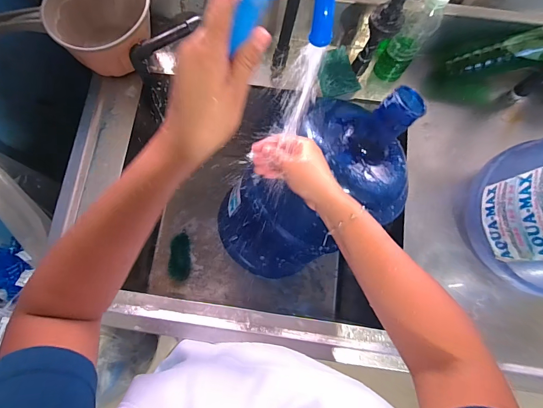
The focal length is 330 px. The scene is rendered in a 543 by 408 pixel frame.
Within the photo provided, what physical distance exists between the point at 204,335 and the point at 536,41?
2.463 feet

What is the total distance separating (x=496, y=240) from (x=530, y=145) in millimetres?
150

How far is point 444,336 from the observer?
0.348 meters

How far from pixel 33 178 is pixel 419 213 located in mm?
771

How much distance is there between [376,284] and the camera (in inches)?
15.48

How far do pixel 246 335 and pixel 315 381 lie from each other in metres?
0.221

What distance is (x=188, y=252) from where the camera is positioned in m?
0.912

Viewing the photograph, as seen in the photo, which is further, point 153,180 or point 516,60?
point 516,60

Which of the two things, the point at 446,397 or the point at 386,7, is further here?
the point at 386,7

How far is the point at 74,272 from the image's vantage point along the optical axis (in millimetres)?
266

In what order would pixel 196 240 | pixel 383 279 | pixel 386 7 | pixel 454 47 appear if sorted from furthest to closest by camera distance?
pixel 196 240 → pixel 454 47 → pixel 386 7 → pixel 383 279

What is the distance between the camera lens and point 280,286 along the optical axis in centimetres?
92.6

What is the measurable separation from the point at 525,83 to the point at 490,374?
0.583 meters

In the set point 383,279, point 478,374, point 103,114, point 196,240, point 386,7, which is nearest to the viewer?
point 478,374

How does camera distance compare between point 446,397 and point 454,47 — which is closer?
point 446,397

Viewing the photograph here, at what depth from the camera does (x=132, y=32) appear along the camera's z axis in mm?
553

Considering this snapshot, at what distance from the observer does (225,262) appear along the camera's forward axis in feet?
3.008

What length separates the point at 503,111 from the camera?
0.774m

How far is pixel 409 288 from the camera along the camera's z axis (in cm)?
37.2

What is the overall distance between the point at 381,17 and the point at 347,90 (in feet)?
0.440

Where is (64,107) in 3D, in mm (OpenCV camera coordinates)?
(-503, -232, 761)

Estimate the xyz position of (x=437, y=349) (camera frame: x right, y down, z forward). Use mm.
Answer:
(162, 146, 349)

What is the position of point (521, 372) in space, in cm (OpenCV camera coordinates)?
(42.0, 28.9, 61.6)
